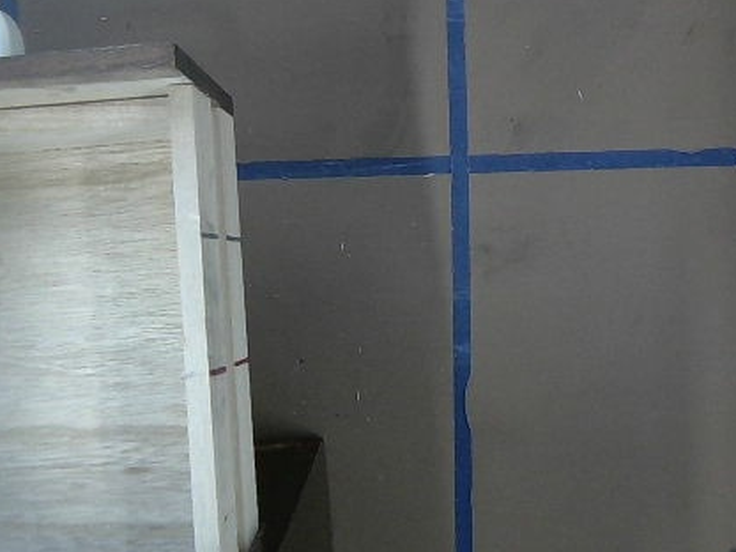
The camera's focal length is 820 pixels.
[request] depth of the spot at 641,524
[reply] about 0.471 meters
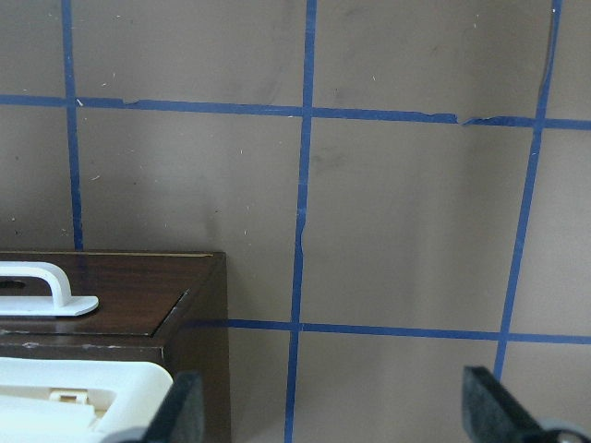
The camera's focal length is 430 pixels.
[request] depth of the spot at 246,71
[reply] about 0.432 meters
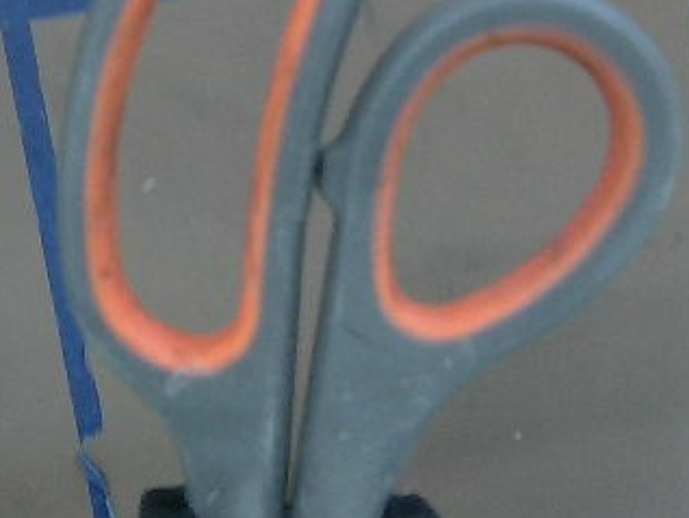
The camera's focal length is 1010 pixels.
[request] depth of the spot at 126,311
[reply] about 0.138 meters
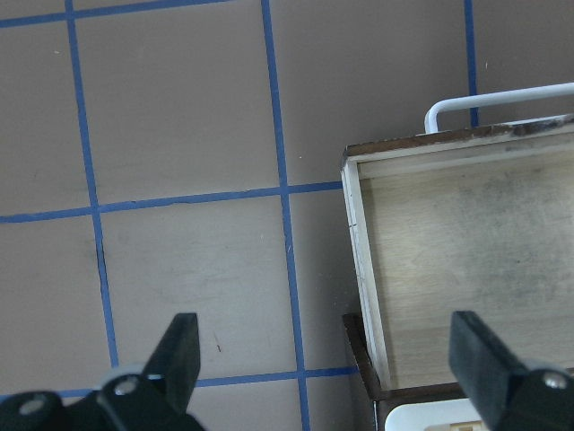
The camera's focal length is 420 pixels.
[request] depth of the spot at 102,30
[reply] about 0.512 meters
